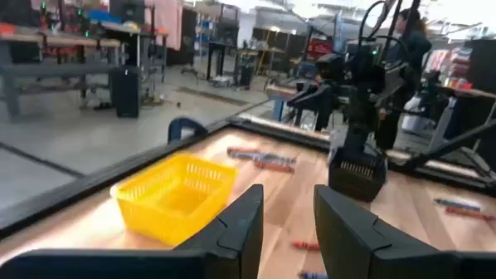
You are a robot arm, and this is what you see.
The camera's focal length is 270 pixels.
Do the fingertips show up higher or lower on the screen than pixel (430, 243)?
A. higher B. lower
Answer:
A. higher
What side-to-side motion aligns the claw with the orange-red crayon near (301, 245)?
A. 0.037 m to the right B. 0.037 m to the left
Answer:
A. 0.037 m to the right
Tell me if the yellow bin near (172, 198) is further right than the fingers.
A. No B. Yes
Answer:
A. No
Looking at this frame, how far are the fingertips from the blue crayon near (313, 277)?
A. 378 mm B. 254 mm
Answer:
B. 254 mm
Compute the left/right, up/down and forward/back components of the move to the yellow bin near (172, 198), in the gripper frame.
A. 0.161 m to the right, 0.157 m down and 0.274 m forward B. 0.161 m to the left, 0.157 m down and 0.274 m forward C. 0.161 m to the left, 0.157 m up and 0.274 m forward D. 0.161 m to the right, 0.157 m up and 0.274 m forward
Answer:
B. 0.161 m to the left, 0.157 m down and 0.274 m forward
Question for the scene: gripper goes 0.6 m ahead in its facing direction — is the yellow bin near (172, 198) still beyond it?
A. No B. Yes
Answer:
A. No
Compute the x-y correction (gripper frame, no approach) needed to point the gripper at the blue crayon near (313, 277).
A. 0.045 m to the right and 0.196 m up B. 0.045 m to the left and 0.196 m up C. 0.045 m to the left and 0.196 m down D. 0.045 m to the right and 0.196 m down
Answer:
D. 0.045 m to the right and 0.196 m down
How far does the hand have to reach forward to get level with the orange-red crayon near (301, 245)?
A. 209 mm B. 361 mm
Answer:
A. 209 mm
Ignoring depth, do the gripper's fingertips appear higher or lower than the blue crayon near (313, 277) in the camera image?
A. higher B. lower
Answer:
A. higher
